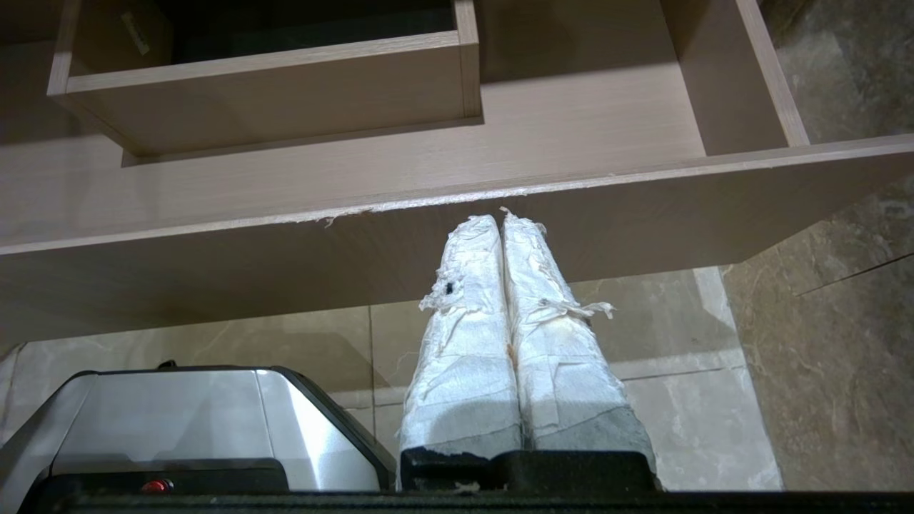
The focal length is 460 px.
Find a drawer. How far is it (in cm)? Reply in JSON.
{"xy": [195, 73], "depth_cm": 43.6}
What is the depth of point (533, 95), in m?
0.545
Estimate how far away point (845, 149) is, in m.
0.285
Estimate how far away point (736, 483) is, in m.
0.636
